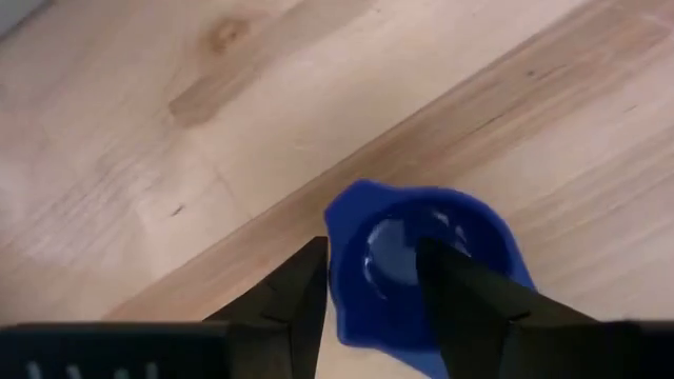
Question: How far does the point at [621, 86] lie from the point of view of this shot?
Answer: Roughly 10.1 cm.

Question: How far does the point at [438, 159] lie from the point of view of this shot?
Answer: Roughly 11.1 cm.

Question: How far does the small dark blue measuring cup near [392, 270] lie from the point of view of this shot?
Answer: Roughly 10.8 cm.

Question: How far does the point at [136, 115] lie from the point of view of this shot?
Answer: Roughly 11.3 cm.

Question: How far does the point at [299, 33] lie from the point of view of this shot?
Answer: Roughly 10.3 cm.

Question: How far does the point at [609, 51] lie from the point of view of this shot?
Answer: Roughly 9.9 cm.

